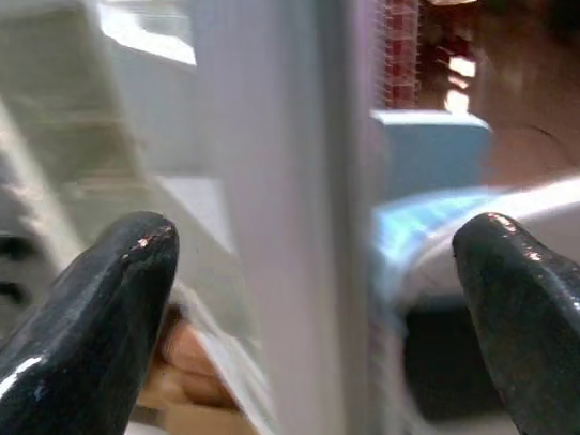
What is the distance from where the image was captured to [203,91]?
266mm

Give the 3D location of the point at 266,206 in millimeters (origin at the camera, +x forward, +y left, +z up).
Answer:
(314, 17, 8)

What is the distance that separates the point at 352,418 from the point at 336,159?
30.0 centimetres

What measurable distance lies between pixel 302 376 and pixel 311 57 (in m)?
0.298

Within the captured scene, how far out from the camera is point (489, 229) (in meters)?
0.091

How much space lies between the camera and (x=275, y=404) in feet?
1.451

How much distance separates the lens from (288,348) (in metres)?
0.397

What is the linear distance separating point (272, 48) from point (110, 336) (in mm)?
225

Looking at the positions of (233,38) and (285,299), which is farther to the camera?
(285,299)

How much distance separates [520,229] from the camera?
8.8cm

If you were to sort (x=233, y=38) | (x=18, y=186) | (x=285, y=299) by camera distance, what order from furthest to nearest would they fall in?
(x=18, y=186)
(x=285, y=299)
(x=233, y=38)

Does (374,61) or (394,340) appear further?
(394,340)

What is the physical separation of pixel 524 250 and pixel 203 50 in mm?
224

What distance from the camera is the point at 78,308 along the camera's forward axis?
0.062m

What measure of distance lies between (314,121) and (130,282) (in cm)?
22.7

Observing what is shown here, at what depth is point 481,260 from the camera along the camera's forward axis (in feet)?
0.298

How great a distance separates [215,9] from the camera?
0.241m

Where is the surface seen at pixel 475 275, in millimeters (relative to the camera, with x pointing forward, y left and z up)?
(93, -40, -12)

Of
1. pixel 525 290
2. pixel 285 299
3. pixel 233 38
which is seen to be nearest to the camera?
pixel 525 290

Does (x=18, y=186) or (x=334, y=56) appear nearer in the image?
(x=334, y=56)

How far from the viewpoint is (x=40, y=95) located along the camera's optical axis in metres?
0.855

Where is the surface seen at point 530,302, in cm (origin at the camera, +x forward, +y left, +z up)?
(7.3, -4.1, -1.4)

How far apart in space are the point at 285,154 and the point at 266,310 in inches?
5.66
